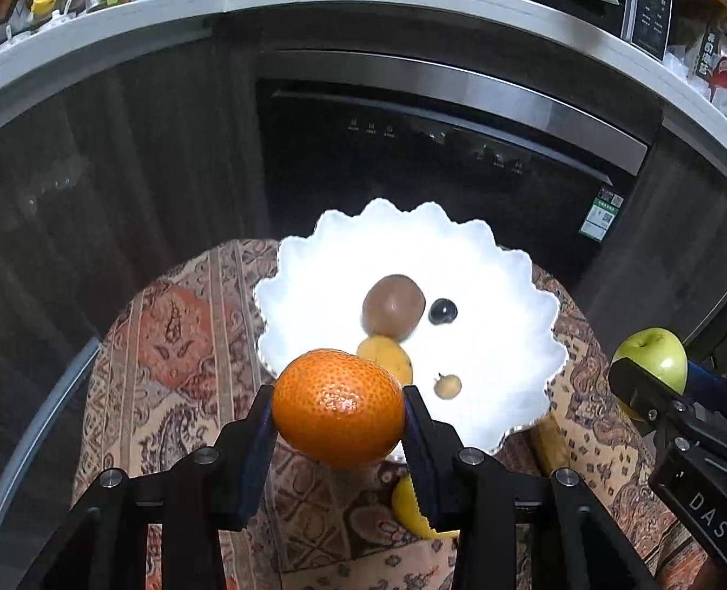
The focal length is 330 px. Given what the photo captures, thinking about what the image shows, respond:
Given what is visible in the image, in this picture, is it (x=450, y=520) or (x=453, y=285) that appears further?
(x=453, y=285)

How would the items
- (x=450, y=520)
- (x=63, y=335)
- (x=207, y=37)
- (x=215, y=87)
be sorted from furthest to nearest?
(x=215, y=87)
(x=207, y=37)
(x=63, y=335)
(x=450, y=520)

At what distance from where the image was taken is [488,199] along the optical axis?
1.518 ft

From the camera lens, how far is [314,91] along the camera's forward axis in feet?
1.418

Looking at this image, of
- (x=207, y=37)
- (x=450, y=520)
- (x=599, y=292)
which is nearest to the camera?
(x=450, y=520)

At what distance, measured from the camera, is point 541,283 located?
16.07 inches

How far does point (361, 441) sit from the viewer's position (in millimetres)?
92

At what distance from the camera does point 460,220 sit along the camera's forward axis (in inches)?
20.02

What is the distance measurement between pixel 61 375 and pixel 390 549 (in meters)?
0.450

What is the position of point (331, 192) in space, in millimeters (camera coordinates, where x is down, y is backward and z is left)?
(-179, -558, 54)

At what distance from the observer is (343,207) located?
0.575 meters

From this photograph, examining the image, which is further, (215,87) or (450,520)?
(215,87)

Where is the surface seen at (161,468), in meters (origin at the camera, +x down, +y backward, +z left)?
(0.150, -0.220, 0.173)

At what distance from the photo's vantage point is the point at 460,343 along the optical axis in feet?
1.091

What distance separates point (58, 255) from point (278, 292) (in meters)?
0.282

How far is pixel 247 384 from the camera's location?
289 millimetres

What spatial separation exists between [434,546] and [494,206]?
44.7 centimetres

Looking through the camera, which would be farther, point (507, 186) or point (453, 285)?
point (507, 186)

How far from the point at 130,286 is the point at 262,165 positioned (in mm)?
318

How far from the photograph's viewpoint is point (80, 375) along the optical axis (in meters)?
0.330

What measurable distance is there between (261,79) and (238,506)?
0.560 m

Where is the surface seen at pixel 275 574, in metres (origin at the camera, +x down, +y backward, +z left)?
(0.211, -0.178, 0.062)

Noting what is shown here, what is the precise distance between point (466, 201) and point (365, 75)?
0.239m
